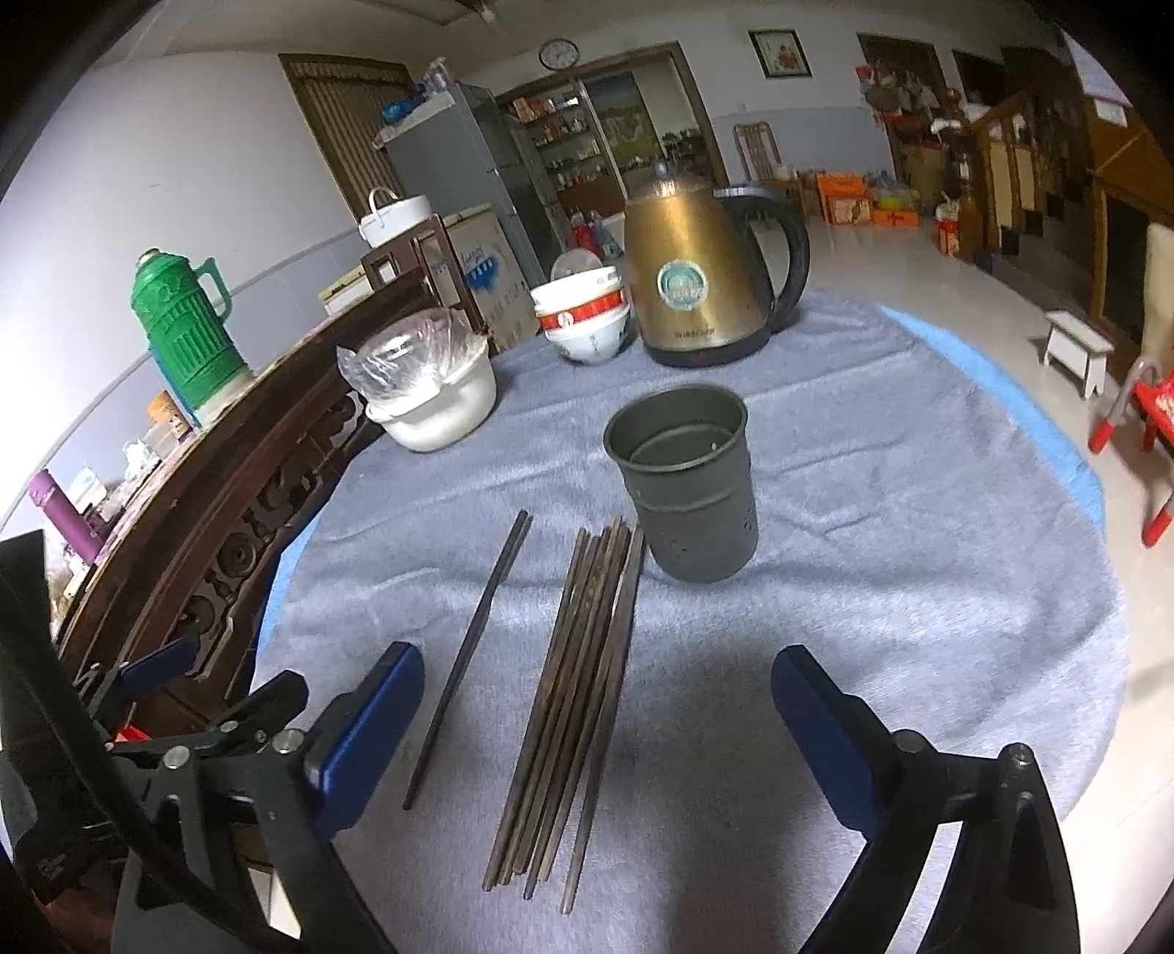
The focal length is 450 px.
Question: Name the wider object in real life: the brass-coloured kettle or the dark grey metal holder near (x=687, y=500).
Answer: brass-coloured kettle

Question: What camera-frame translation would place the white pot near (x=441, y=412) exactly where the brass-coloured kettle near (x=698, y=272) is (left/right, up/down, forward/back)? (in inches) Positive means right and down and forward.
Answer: [11.0, -4.7, -4.0]

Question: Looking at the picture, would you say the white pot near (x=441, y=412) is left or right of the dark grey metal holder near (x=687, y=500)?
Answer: left

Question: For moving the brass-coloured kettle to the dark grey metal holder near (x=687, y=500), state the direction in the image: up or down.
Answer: down

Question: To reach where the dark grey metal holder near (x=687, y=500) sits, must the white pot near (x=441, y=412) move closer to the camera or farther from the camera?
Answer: closer

